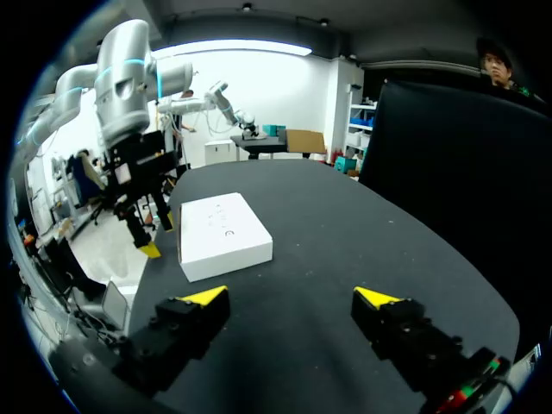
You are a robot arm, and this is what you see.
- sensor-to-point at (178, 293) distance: 0.215 metres.
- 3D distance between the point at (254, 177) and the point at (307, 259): 0.456 metres.
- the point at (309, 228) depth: 0.384 metres.
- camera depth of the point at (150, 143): 1.423 metres.
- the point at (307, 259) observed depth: 0.302 metres.
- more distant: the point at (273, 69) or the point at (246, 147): The point at (273, 69).
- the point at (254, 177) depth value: 0.662 metres.
